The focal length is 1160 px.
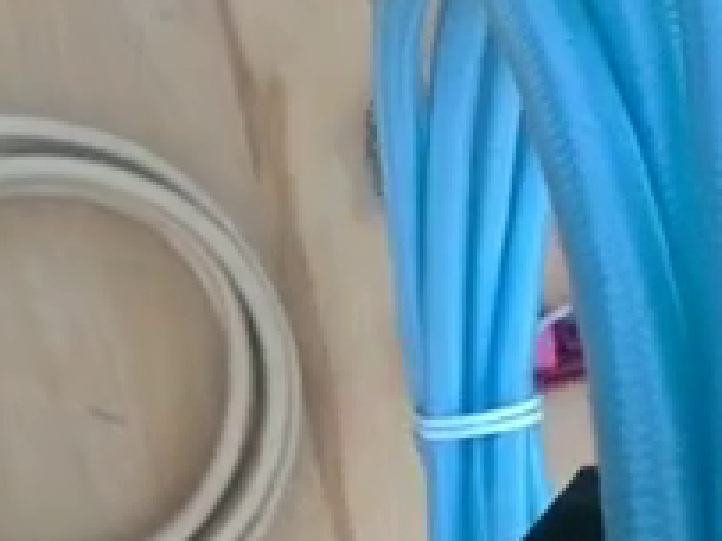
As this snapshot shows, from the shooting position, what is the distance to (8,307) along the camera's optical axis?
32.3 centimetres

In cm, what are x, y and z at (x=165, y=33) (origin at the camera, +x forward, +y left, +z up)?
(34.1, 5.3, 6.7)

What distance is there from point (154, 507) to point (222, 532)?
2.1 centimetres

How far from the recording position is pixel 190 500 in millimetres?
326

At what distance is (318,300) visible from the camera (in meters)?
0.35

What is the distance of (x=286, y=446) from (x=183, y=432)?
29 millimetres

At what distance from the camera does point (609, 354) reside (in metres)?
0.07

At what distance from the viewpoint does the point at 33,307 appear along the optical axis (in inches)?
12.80

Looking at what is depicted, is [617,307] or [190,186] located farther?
[190,186]

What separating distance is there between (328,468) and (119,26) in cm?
14.0

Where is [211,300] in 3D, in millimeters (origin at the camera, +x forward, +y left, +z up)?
(339, 41, -9)

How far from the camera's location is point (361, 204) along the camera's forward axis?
358 millimetres

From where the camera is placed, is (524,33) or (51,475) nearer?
(524,33)

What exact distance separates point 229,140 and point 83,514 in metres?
0.11

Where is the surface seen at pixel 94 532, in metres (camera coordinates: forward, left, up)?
(0.327, 0.071, -0.072)

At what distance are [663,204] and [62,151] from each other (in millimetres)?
272

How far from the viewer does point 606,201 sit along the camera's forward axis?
0.08m

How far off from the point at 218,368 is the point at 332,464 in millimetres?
45

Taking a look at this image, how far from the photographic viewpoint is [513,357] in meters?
0.15

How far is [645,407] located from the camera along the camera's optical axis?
70 millimetres
